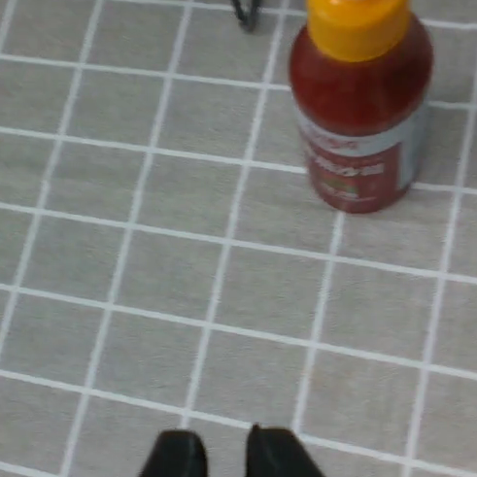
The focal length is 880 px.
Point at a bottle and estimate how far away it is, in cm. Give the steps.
Pixel: (362, 50)
Edges: (292, 52), (432, 67)
Size in the image = √((432 − 292)² + (67 − 52)²) = 141 px
True size ≈ 4.8 cm
Distance = focal length × true size / size in the image = 880 × 4.8 / 141 = 30.0 cm
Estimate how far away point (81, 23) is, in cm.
46.3
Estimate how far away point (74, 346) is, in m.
0.41
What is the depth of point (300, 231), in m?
0.40
